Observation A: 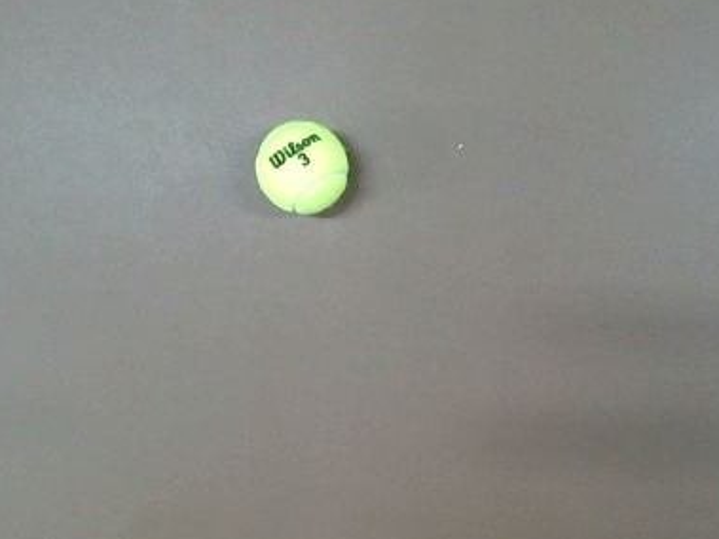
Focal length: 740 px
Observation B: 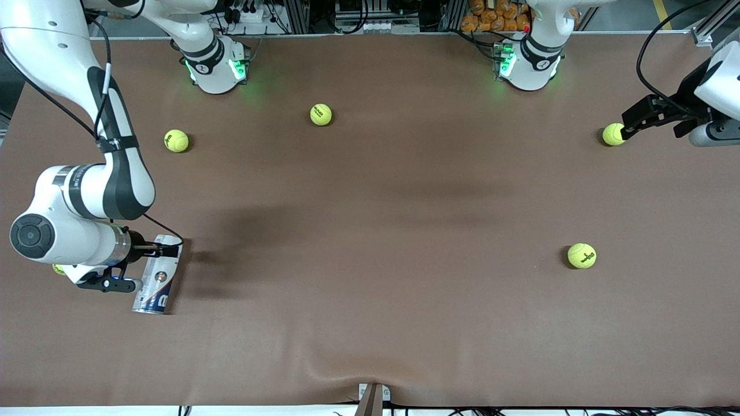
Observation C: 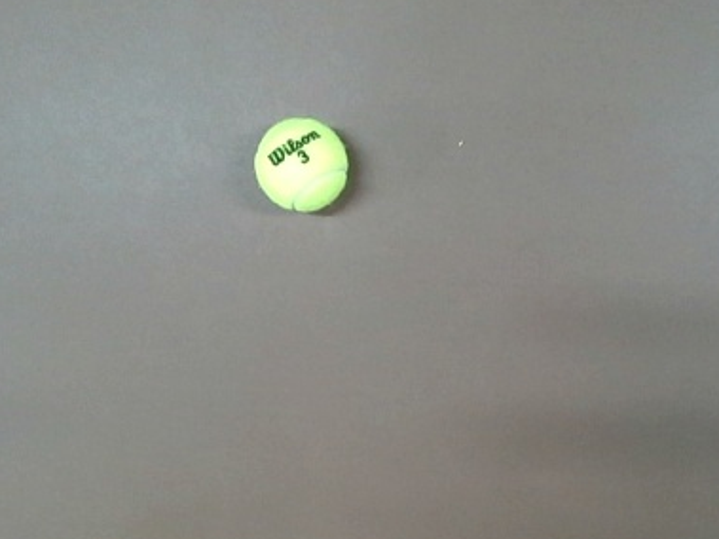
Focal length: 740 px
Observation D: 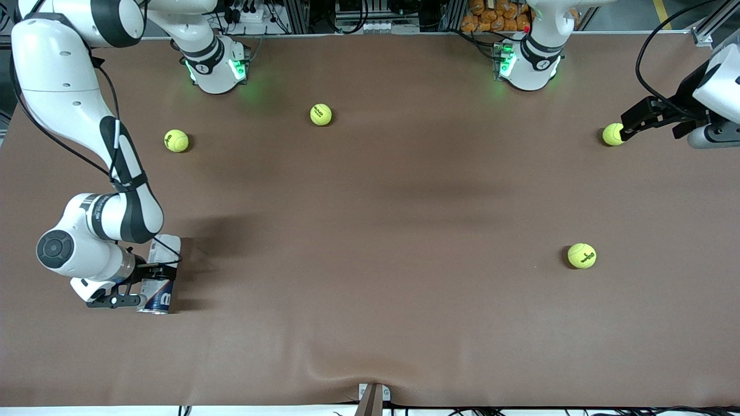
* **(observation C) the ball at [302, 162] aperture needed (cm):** 6.7
